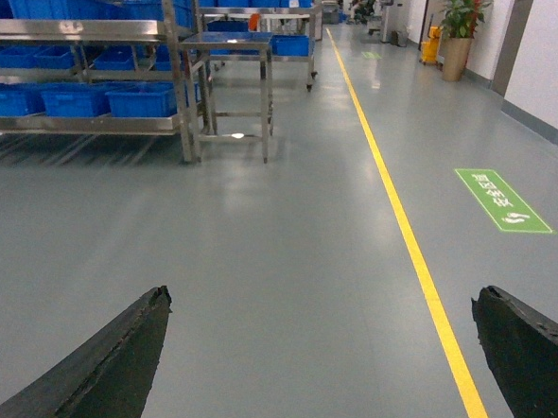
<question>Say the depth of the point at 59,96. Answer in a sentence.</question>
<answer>It's roughly 2.39 meters from the lens.</answer>
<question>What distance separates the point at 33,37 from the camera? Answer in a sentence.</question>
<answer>Its depth is about 2.14 meters.</answer>
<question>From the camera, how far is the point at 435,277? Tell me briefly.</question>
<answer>Approximately 1.61 meters.</answer>
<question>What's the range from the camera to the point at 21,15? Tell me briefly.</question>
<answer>2.16 meters or so.</answer>
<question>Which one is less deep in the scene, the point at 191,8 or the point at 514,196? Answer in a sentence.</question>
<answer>The nearer one is the point at 514,196.</answer>
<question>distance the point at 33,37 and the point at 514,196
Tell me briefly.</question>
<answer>2.93 meters</answer>
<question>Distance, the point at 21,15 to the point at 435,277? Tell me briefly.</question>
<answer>Around 2.59 meters.</answer>
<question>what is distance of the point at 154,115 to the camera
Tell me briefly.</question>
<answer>Roughly 2.38 meters.</answer>
